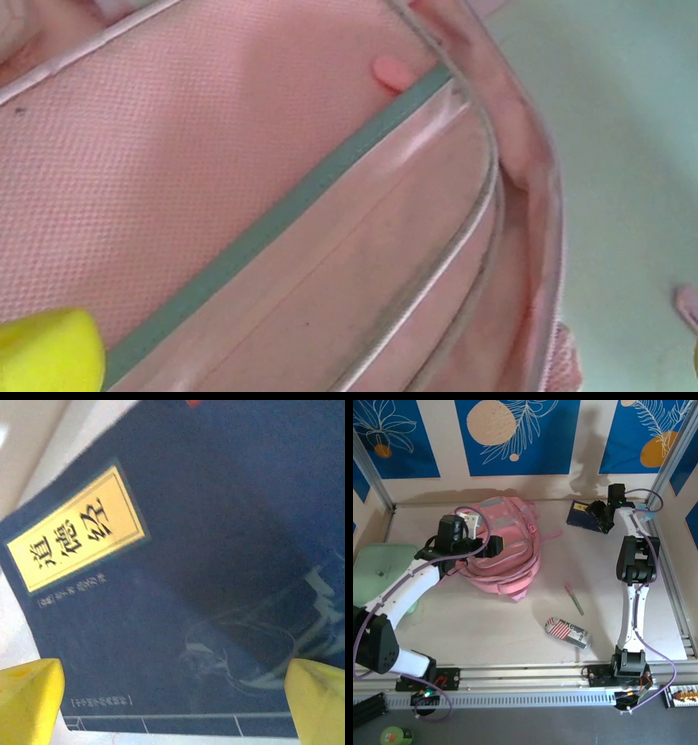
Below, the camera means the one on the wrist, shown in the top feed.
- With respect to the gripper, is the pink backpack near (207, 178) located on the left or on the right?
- Left.
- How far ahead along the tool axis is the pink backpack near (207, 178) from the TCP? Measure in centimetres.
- ~11.6 centimetres.
